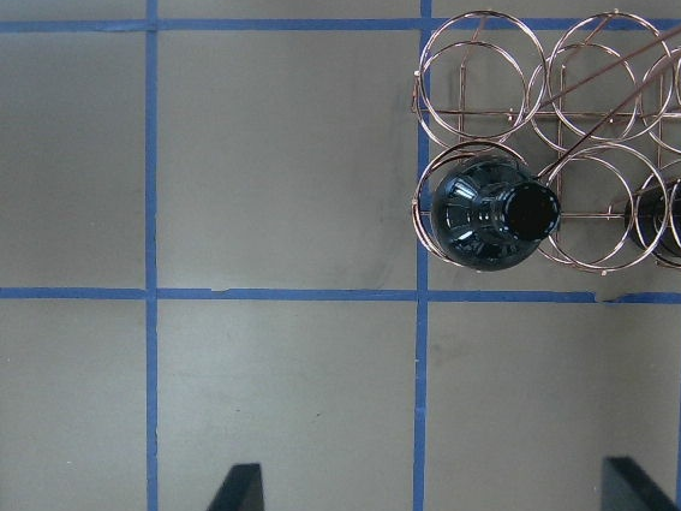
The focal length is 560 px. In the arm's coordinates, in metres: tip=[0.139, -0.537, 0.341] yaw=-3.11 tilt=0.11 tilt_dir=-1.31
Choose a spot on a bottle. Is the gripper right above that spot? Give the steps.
Bottle: at (493, 214)
Going straight down, the gripper lands at: (412, 337)
Offset right in the image ~ 0.036 m
Offset up in the image ~ 0.084 m
Image right, in the arm's axes = (cos(yaw), sin(yaw)) = (cos(-3.11), sin(-3.11)) = (-1.000, -0.032)
Image up, in the arm's axes = (-sin(yaw), cos(yaw)) = (0.032, -1.000)
Move = offset right * image right + offset up * image up = 0.036 * (-1.000, -0.032) + 0.084 * (0.032, -1.000) = (-0.033, -0.085) m
Goal = tip + move = (0.139, -0.537) + (-0.033, -0.085) = (0.106, -0.622) m
Length of the move = sqrt((-0.033)**2 + (-0.085)**2) = 0.091 m
Lined up (within 0.02 m)? 0.091 >= 0.02, so no
